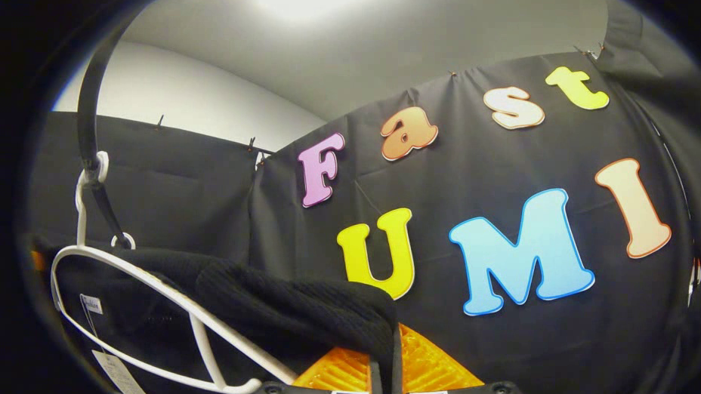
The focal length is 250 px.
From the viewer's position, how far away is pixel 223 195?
117.6cm

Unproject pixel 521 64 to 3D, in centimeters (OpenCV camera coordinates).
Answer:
(66.0, -66.2, 66.9)

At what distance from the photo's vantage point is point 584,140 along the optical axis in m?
0.419

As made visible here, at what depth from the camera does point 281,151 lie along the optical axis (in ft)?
4.242

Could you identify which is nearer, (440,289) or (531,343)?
(531,343)

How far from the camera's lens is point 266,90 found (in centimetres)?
271.4

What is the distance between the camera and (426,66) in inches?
83.83

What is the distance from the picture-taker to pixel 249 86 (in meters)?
2.539

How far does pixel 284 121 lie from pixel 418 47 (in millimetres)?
1875

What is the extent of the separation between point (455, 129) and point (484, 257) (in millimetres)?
492

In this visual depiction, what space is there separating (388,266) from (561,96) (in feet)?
2.893

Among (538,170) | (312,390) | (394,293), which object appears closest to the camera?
(312,390)

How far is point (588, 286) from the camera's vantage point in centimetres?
29.5

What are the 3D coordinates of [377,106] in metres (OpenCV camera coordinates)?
(0.110, -0.481, 1.059)

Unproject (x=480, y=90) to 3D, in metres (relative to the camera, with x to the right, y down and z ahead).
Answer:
(0.469, -0.478, 0.745)

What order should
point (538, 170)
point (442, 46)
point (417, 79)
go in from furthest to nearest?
point (417, 79) → point (442, 46) → point (538, 170)

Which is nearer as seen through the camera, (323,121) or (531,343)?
(531,343)

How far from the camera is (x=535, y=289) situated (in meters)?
0.390

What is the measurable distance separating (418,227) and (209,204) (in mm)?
1058

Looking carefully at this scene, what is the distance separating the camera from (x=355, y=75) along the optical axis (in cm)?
241.6

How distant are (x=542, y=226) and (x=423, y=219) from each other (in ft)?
1.117

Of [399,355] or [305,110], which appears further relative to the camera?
[305,110]

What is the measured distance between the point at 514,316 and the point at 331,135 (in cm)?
107.8
